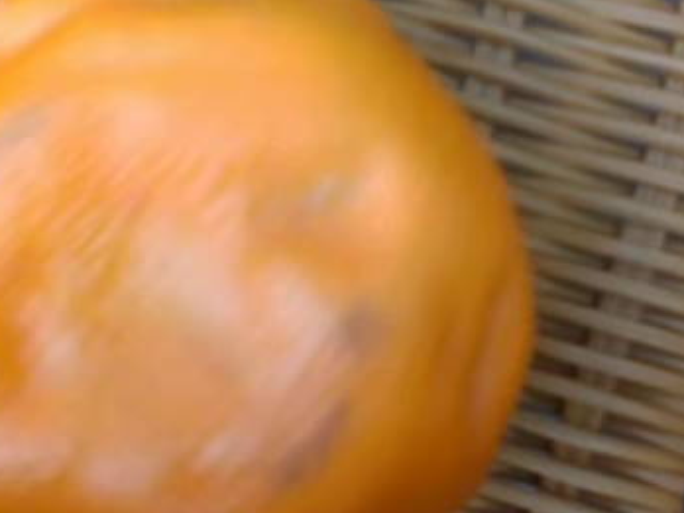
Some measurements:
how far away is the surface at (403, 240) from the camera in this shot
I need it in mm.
Roughly 106 mm
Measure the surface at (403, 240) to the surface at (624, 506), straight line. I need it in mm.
Roughly 78 mm
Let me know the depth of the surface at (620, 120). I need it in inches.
Roughly 6.5 in
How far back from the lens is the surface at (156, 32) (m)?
Roughly 0.108 m
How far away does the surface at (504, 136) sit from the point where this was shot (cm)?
Roughly 16.6 cm
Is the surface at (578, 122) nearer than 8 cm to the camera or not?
No
